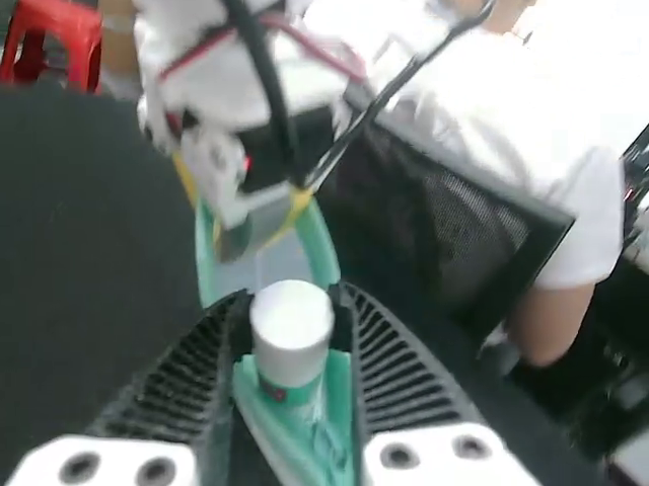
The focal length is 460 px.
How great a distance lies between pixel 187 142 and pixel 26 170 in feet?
1.17

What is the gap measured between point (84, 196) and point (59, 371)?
0.19 m

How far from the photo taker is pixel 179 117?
13.2cm

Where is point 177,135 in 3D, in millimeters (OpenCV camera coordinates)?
(-42, -30, 137)

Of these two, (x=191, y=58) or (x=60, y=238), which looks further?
(x=60, y=238)

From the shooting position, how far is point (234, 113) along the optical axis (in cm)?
12.4

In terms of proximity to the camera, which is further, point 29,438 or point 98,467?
point 29,438

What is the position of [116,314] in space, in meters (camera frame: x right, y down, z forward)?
(-0.145, 0.056, 0.331)

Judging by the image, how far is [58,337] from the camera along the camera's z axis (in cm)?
29.8

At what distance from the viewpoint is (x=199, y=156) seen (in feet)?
0.45

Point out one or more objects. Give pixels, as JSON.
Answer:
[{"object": "stick", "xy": [292, 324]}, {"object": "pouch", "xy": [319, 238]}]

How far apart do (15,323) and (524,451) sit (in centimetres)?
40.5

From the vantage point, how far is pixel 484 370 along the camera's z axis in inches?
18.40

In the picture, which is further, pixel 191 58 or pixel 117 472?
pixel 191 58

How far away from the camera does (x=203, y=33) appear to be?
123 mm

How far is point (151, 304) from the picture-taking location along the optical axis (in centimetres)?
35.2

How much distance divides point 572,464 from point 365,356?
41.4 cm

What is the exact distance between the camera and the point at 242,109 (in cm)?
12.5
